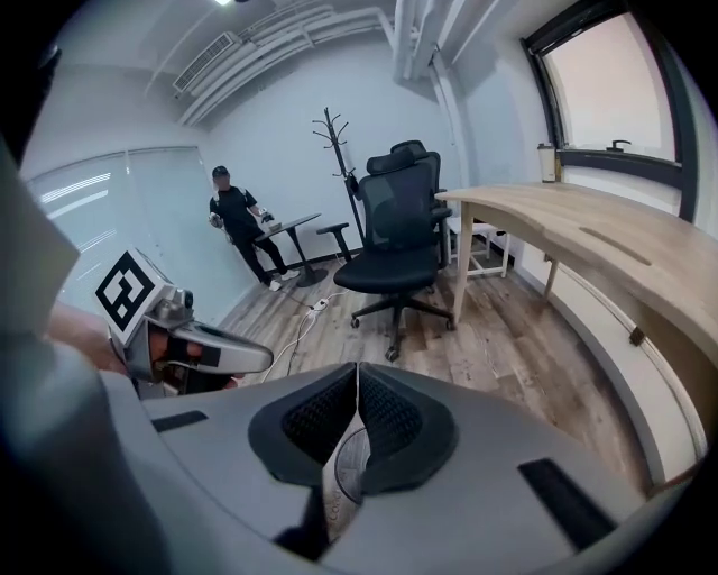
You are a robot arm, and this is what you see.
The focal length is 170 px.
What's the distance to point <245, 211> from the camera position? Give it in m.
1.63

Point <209, 316> from point <202, 300>, distance? Give it in m.
0.21

depth of point <468, 161>
Give it in m.
1.24

depth check: point <202, 300> beyond point <397, 202>?
yes

Check whether point <224, 286> lies at a greater depth than point <209, 316>.
yes

Distance between point <397, 202> and point <339, 328> please
Give it in m.
0.95

What's the z-distance of point <339, 328> from the camera? Give it in m.
1.20

